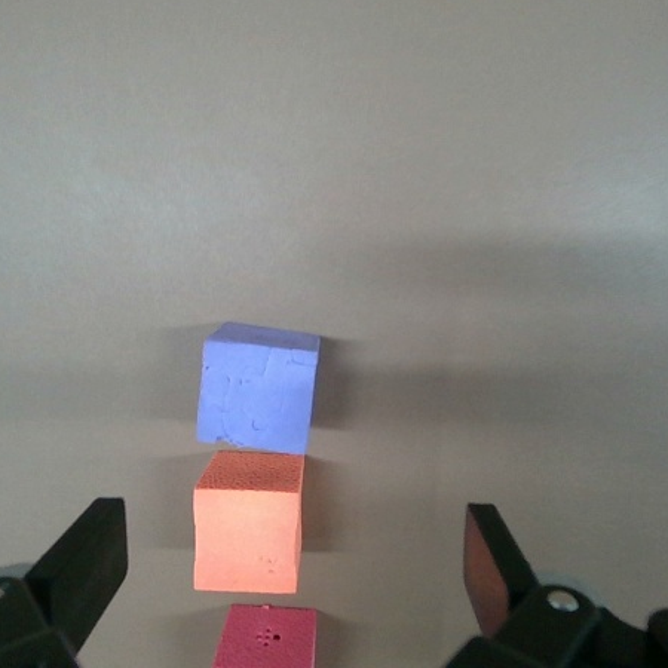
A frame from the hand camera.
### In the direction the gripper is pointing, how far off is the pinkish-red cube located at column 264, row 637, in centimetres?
About 18.9cm.

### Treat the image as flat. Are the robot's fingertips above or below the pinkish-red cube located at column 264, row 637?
The robot's fingertips appear above the pinkish-red cube located at column 264, row 637 in the image.

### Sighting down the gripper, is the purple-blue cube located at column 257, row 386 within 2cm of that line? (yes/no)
No

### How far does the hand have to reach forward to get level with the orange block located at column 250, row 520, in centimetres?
Close to 15.4cm.

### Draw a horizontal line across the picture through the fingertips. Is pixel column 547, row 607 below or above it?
In the picture, pixel column 547, row 607 is below the fingertips.

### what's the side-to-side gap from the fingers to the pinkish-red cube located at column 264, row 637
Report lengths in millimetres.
Maybe 34mm to the left.

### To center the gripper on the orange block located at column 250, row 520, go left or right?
Left, as far as I can tell.

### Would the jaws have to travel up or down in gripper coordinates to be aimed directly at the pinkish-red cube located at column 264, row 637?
It's down.

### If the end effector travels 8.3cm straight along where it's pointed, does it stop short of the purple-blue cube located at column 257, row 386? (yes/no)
Yes

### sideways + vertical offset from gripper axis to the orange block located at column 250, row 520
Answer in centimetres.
It's 3.6cm to the left and 6.5cm down.

